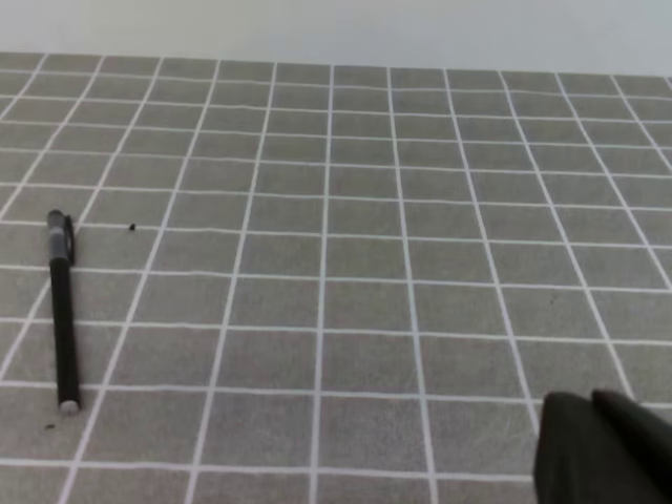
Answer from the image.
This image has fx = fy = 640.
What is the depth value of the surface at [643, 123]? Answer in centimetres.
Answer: 54.9 cm
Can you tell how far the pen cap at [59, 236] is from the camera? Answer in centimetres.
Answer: 37.2 cm
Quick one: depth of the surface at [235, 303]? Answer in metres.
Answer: 0.350 m
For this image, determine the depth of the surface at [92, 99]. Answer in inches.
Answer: 19.7 in
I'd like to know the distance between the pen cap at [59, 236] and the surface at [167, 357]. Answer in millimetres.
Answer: 112 mm
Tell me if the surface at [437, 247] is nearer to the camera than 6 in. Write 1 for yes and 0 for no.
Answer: 0
